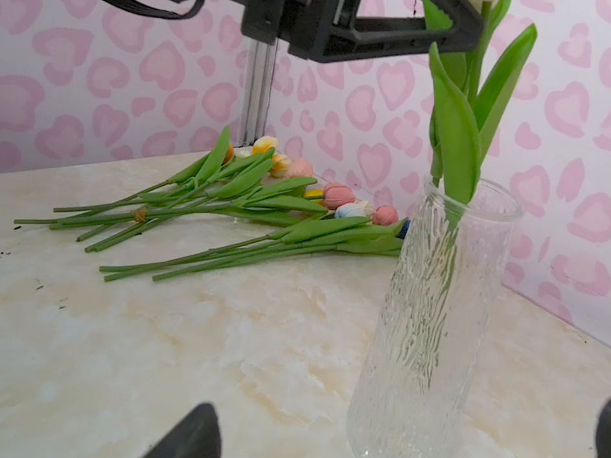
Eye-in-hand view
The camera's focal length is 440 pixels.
Question: Which is farther from the spot the photo was taken from, the loose tulips located at <219, 204> or the vase located at <427, 346>?
Answer: The loose tulips.

Question: Tell me: pixel <175, 444> or pixel <92, 302>, which is nearer the camera?
Answer: Pixel <175, 444>.

Question: What is the Euclidean distance between the vase located at <427, 346> and the loose tulips located at <219, 204>? No need to be exact.
Answer: About 364 millimeters.

